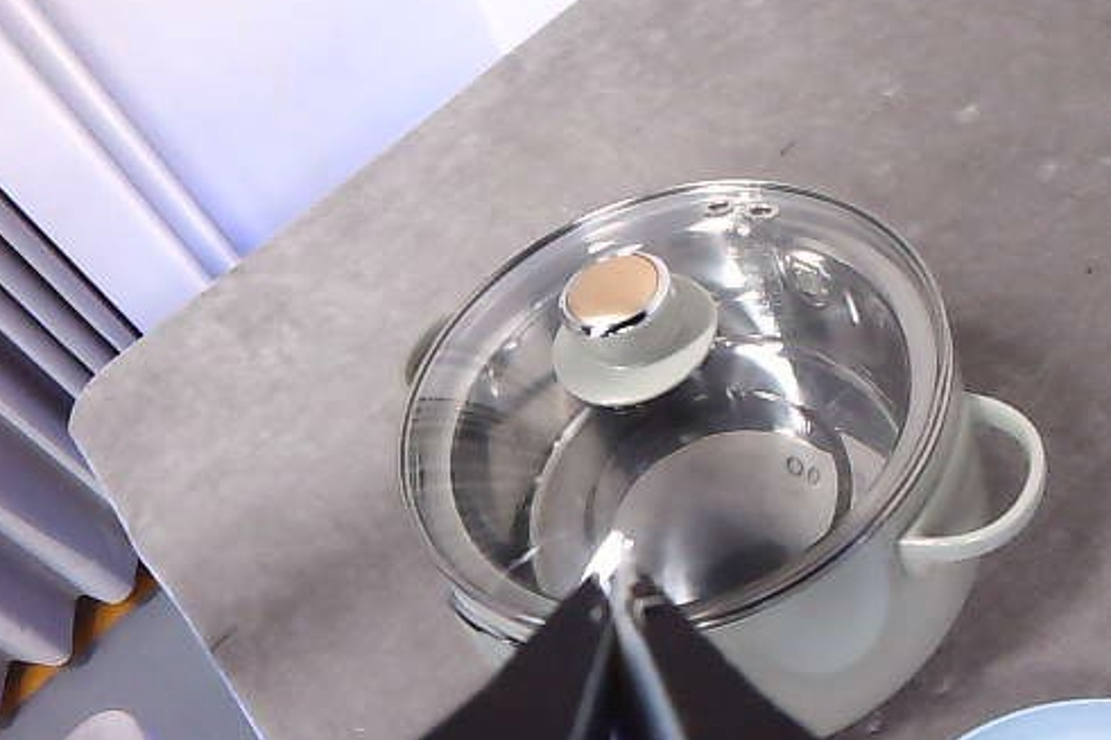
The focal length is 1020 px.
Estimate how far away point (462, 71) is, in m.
1.552
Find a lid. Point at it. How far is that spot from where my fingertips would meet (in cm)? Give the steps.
Where the fingertips would meet: pixel (616, 594), depth ≈ 13.4 cm
Lid: pixel (722, 412), depth ≈ 54.3 cm
Ahead = object depth − fingertip depth = 54.3 − 13.4 = 40.9 cm
Right of the fingertips ≈ 5.6 cm
Down from the fingertips ≈ -1.8 cm
Total distance = √(ahead² + right² + down²) = √(40.9² + 5.6² + (-1.8)²) = 41.3 cm
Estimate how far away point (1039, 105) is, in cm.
65.2
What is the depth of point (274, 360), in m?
0.745
